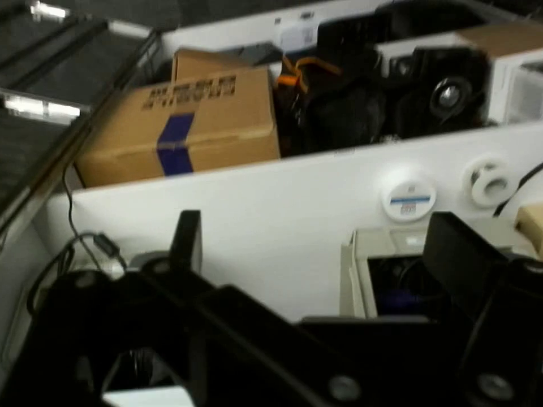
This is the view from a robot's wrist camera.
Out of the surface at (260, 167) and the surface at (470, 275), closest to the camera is the surface at (470, 275).
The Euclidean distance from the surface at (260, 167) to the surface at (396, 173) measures 17.9 centimetres.
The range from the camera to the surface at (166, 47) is 127.3 centimetres.
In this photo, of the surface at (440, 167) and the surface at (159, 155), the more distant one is the surface at (159, 155).
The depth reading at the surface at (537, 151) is 54.3 centimetres.
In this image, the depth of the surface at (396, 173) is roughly 56.0 centimetres.
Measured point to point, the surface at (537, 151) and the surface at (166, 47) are 106.8 centimetres apart.
